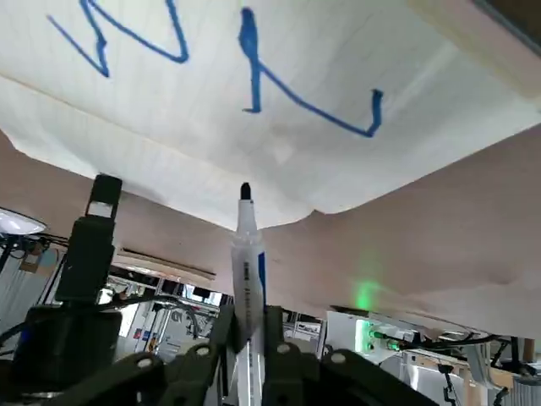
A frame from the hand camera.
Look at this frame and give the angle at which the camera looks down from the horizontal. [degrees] 21
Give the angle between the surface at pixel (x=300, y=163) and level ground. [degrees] 1
